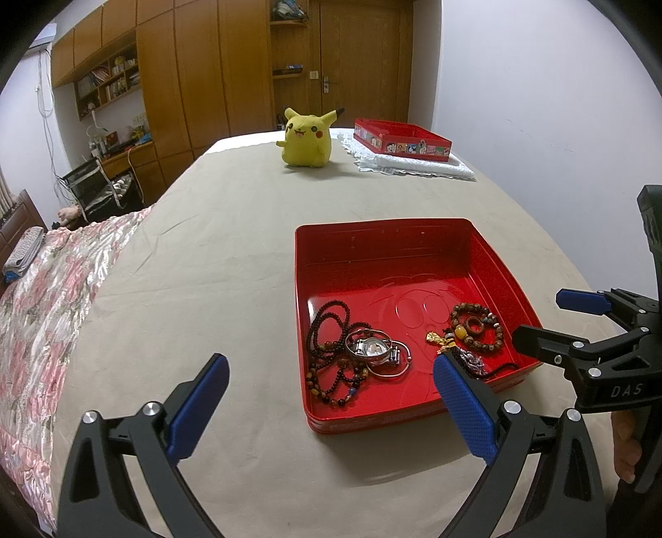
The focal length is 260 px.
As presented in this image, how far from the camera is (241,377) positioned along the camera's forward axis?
240mm

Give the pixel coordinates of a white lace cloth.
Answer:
[418, 166]

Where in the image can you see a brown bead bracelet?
(476, 327)

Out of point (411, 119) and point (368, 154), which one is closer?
point (368, 154)

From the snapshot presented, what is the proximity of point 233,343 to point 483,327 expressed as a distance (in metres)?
0.30

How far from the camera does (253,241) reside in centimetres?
39.2

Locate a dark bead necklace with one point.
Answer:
(327, 331)

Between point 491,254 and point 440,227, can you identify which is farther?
point 440,227

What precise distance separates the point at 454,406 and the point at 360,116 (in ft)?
9.14

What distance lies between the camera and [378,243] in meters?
0.34

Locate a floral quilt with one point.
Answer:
(46, 298)

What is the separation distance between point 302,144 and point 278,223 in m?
0.26

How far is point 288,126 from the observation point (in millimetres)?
533

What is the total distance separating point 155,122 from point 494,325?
246.8 cm

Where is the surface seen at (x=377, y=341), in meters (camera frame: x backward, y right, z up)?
(-0.254, 0.048, -0.062)

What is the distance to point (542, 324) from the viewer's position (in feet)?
0.90

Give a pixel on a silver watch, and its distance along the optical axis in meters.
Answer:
(372, 346), 0.250 meters

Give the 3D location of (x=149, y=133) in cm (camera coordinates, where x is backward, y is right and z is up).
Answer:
(-148.7, -155.8, 127.7)

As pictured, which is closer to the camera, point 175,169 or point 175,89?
point 175,89

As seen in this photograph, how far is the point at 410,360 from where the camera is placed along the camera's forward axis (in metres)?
0.25

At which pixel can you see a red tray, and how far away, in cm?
(385,248), 34.6 cm

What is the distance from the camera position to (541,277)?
0.34 m

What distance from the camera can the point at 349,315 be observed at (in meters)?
0.29
